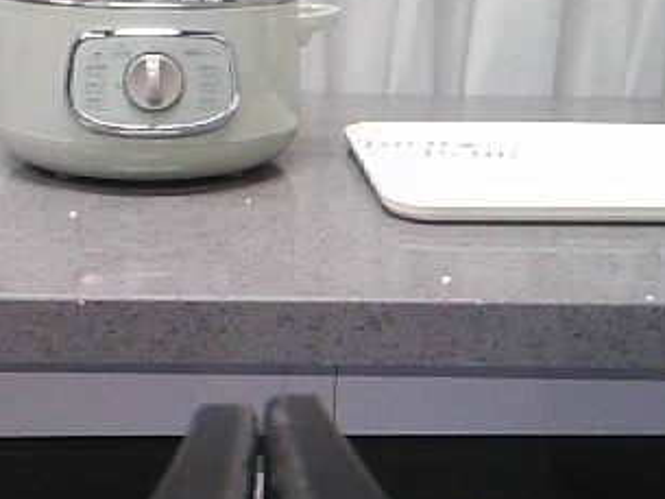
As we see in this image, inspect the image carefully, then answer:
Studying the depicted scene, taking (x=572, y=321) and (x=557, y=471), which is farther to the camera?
(x=557, y=471)

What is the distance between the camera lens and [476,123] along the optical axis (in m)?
1.06

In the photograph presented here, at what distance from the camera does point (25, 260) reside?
2.059 ft

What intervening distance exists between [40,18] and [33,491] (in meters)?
0.32

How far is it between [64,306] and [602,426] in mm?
315

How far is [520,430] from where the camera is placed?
0.64 meters

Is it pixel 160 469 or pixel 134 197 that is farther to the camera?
pixel 134 197

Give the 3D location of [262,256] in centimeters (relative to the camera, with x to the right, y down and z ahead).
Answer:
(-4.2, 0.4, 65.5)

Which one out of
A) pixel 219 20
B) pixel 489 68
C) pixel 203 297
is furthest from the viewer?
pixel 489 68

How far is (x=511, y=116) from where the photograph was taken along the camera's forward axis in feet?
3.60

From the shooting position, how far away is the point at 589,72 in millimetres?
1240

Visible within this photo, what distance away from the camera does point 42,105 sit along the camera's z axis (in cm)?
75.0

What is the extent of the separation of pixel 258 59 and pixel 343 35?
44.6 cm

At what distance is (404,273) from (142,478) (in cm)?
19.2

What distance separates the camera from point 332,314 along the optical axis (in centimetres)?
59.3

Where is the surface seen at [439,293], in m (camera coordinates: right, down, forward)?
(0.059, 0.024, 0.611)

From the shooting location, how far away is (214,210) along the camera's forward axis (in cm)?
74.0

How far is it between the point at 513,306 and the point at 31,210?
0.33 meters

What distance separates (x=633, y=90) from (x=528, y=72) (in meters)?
0.12

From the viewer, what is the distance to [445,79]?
4.005ft

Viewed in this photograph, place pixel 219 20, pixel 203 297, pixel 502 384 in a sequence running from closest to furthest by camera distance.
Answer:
pixel 203 297
pixel 502 384
pixel 219 20

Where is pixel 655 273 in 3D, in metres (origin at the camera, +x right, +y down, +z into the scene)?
(0.188, 0.014, 0.654)
